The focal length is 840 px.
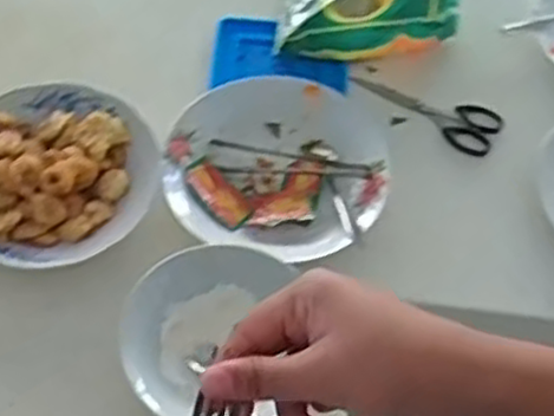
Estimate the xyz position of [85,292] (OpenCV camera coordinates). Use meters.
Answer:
(-0.162, 0.071, 0.700)

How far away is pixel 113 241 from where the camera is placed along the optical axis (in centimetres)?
73.5

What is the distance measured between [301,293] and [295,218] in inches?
14.72

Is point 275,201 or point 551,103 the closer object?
point 275,201

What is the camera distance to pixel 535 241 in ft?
2.53

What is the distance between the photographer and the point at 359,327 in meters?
0.38

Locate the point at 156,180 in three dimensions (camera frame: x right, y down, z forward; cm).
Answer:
(-11.1, -2.4, 77.0)

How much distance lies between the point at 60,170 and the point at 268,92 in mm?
216

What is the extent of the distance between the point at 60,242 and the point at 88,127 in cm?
11.8

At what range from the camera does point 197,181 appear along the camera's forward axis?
30.81 inches

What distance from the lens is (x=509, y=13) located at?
92.6cm

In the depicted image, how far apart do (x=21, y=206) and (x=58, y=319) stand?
0.11 m

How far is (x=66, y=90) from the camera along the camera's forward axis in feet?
2.70

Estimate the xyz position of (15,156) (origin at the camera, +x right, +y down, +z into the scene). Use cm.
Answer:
(-23.8, -4.6, 76.6)

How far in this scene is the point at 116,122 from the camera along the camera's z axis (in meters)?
0.80

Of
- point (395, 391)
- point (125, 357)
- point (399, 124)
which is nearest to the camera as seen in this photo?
point (395, 391)

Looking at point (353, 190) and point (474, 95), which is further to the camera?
point (474, 95)

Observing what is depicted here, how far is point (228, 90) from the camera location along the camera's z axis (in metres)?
0.83

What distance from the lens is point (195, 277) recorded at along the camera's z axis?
28.09 inches

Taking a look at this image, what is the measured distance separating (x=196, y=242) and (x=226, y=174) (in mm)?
92

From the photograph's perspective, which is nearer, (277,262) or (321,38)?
(277,262)

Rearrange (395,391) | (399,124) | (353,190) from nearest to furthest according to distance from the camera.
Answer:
(395,391), (353,190), (399,124)
